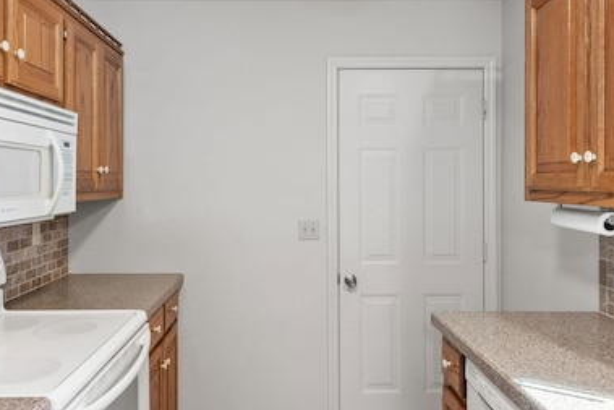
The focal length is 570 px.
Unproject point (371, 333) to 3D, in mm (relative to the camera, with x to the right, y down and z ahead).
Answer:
(347, 688, 3107)

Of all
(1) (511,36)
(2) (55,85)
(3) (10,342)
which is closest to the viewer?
(3) (10,342)

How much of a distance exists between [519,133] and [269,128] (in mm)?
1271

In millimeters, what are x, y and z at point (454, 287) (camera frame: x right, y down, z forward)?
(796, 445, 3125)

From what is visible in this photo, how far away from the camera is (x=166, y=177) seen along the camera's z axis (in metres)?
3.01

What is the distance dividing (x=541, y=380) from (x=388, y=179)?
5.75 feet

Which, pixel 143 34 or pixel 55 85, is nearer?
pixel 55 85

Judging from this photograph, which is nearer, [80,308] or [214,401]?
[80,308]

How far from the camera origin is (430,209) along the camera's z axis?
311 centimetres

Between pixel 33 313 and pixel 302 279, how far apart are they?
1385mm

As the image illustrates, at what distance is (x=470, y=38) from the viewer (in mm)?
3059

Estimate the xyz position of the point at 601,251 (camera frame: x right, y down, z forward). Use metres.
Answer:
(1.10, 0.17, 2.16)

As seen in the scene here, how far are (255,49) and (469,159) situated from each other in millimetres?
1298

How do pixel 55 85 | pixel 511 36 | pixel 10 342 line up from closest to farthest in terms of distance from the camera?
pixel 10 342 < pixel 55 85 < pixel 511 36

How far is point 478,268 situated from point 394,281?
1.53 feet

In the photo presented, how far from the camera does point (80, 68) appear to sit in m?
2.36

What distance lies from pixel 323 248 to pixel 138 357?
1.36 meters

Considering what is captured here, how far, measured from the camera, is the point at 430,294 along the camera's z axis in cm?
312

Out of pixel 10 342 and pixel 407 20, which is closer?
pixel 10 342

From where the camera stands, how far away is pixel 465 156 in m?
3.11

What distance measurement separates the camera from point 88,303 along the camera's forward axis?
2.27m

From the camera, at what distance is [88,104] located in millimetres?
2456

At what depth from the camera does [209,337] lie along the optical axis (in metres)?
3.04
